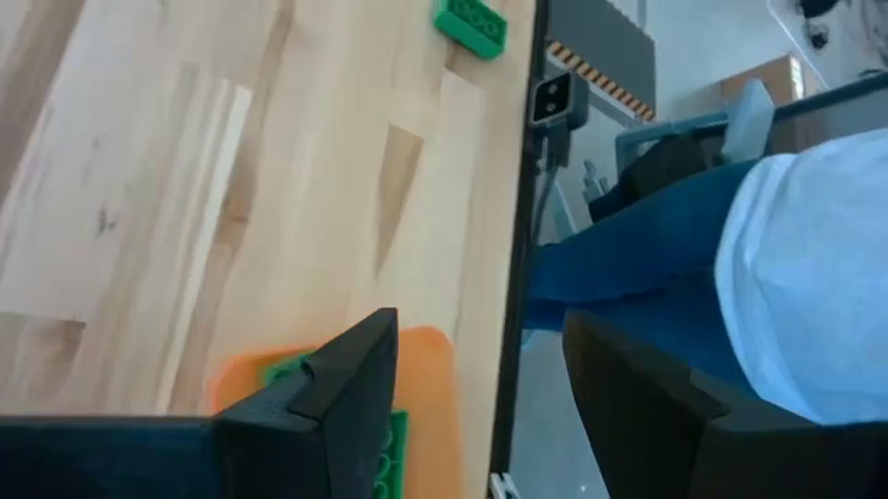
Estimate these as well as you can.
does the gripper need to shift right to line up with the orange tray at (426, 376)
Answer in JSON. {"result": false}
In a straight line, how far is the green block at (469, 22) from the fingertips (cm)? Answer in JSON. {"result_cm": 32.9}
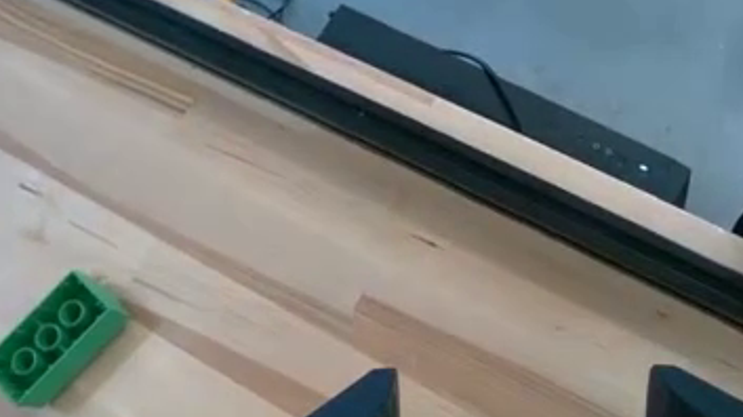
does the gripper need to shift right to line up with the green block at (72, 325)
Answer in JSON. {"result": false}
